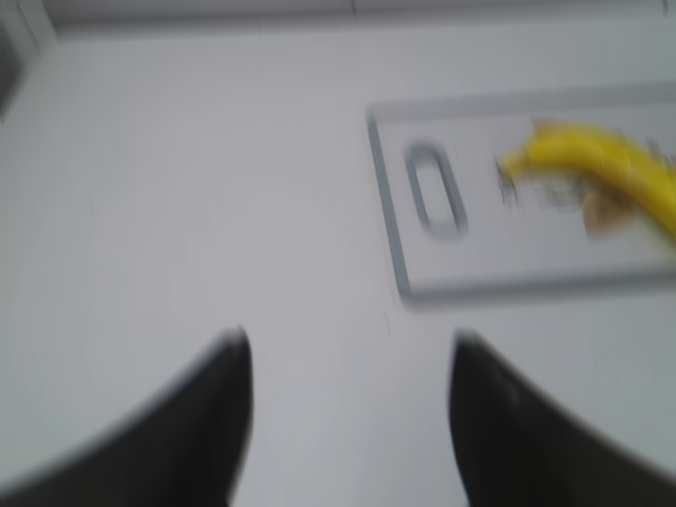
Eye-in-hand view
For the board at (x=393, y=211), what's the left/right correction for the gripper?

Right 1.6 in.

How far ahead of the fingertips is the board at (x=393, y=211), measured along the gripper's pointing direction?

12.6 in.

